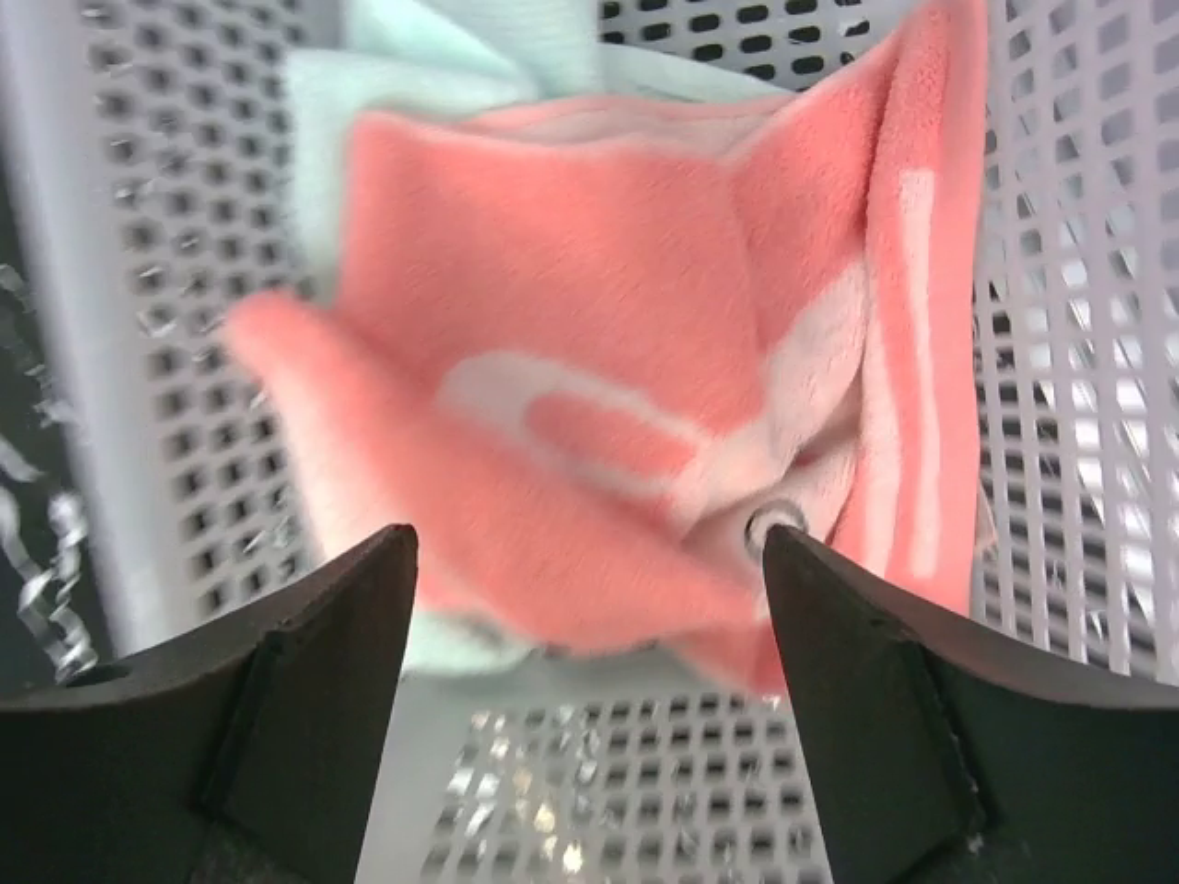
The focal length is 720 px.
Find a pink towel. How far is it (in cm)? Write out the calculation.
Pixel: (632, 332)
Endpoints: (293, 459), (970, 321)
Apparent size = sqrt((970 - 293)^2 + (459 - 321)^2) = 691 px
True size: about 20.5 cm
Distance = focal length * true size / apparent size = 720 * 20.5 / 691 = 21.4 cm
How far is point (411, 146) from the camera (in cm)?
21.0
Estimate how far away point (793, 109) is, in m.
0.22
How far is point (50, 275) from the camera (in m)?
0.16
